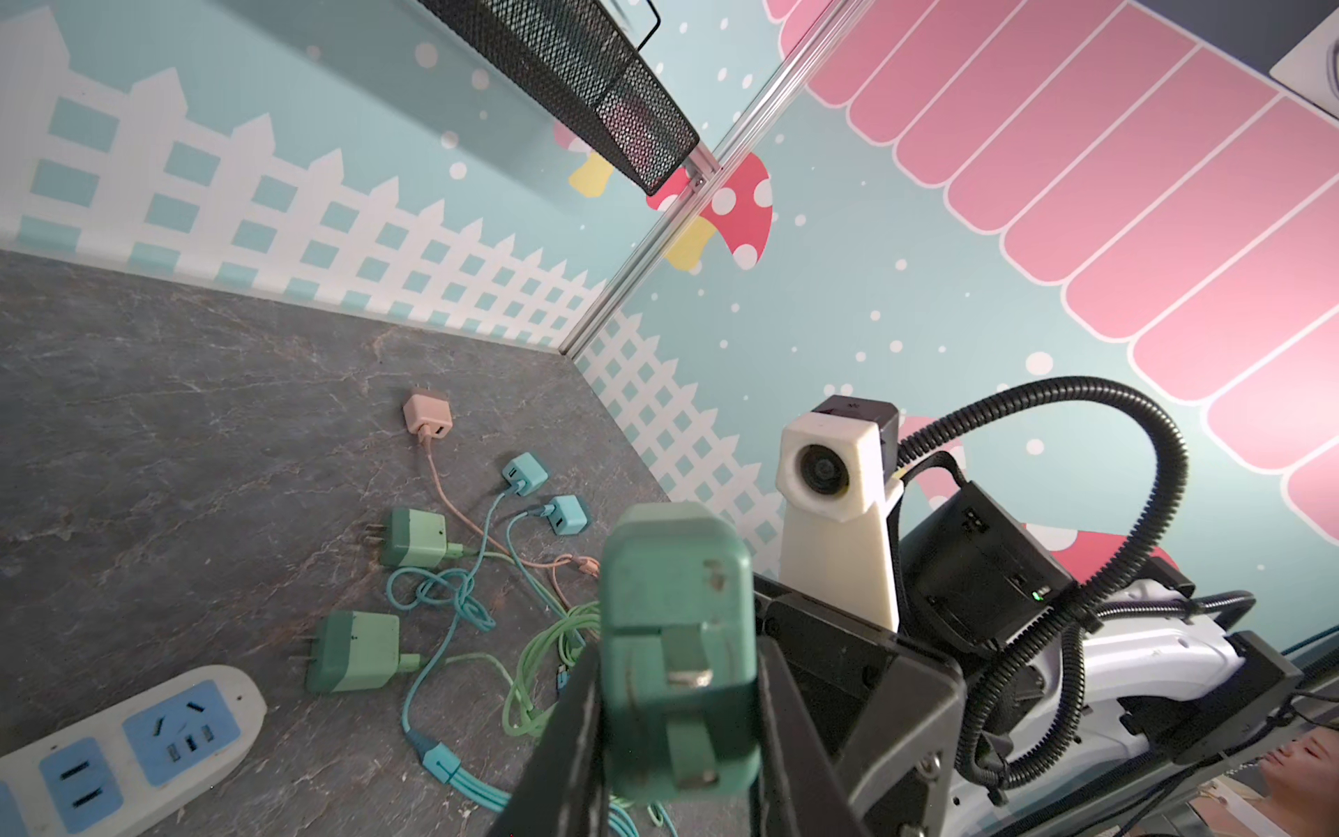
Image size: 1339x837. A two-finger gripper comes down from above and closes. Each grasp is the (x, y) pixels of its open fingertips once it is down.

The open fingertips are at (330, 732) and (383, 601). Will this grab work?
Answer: Yes

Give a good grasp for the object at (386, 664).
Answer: [[341, 724], [365, 605]]

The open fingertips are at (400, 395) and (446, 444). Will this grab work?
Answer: Yes

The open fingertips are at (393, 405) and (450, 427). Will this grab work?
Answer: Yes

